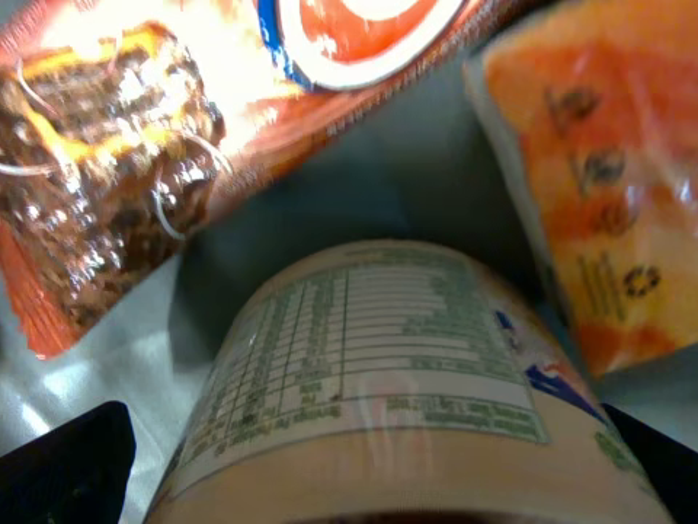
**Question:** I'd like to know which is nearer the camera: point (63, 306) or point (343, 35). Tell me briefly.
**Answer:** Point (343, 35) is closer.

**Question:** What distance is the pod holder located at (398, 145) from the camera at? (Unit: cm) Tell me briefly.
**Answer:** The camera can't see the pod holder from here.

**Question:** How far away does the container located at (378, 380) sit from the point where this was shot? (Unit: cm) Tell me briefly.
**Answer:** Somewhere near 6.0 cm.

